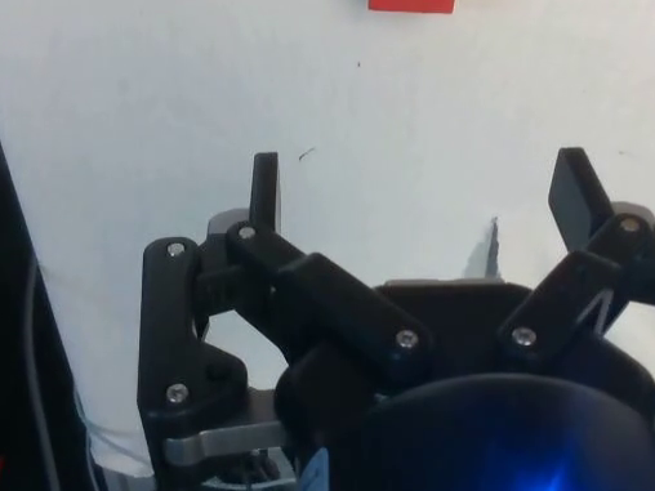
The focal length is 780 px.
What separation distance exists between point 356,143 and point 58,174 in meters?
0.23

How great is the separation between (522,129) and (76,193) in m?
0.34

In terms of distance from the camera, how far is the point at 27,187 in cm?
62.1

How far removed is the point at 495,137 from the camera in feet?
1.85

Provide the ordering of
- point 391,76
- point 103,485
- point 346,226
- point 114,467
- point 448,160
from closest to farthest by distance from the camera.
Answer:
point 391,76 → point 448,160 → point 346,226 → point 114,467 → point 103,485

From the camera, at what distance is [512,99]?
21.41 inches

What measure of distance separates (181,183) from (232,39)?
129 mm

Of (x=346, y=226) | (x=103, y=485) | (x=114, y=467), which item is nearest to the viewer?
(x=346, y=226)

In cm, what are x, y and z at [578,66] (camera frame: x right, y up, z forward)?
(16.5, 11.8, 52.6)

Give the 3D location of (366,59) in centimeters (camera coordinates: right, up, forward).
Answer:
(2.6, 12.4, 53.3)

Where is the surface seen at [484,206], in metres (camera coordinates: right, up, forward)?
(0.120, 0.029, 0.602)

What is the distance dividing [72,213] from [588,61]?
40.4 cm

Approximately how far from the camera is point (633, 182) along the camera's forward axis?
579mm

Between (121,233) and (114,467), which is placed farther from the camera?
(114,467)

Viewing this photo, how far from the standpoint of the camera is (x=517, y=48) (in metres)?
0.52

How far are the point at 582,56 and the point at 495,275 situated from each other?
18.5cm

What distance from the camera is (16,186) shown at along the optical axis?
0.62 metres

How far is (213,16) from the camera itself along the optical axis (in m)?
0.52

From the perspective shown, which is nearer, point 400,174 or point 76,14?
point 76,14

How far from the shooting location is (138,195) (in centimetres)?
62.0

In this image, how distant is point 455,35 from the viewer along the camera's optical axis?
518 millimetres

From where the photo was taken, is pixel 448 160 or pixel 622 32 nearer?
pixel 622 32

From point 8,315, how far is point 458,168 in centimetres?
97.4
